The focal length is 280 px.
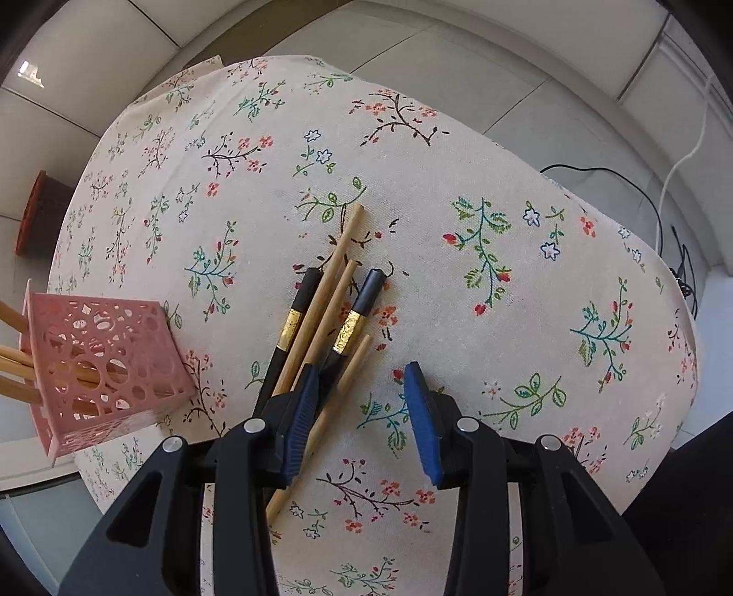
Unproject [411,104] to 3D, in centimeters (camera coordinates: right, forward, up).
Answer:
(2.9, 13.3, 11.6)

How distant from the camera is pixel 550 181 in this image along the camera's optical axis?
0.116 meters

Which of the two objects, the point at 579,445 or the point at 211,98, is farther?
the point at 211,98

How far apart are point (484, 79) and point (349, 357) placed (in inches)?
22.73

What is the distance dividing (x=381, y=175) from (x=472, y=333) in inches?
3.44

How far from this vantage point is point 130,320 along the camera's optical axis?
124mm

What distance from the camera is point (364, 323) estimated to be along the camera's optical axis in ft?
0.417

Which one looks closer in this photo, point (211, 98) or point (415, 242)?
point (415, 242)

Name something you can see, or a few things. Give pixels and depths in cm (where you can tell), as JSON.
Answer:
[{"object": "loose chopsticks", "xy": [327, 322], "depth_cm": 12.8}, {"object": "pink basket", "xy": [106, 362]}]

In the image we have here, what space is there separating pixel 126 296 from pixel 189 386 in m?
0.106

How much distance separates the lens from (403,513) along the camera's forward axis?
0.118 meters

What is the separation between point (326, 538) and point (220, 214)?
20.6cm

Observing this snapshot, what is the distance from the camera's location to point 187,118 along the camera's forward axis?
0.175 meters

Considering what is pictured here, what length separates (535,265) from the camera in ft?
0.373

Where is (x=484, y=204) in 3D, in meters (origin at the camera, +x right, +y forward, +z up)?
(0.058, 0.120, 0.047)

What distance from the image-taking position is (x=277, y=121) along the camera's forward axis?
0.488 ft

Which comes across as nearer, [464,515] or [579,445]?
[464,515]

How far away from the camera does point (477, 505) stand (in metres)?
0.048
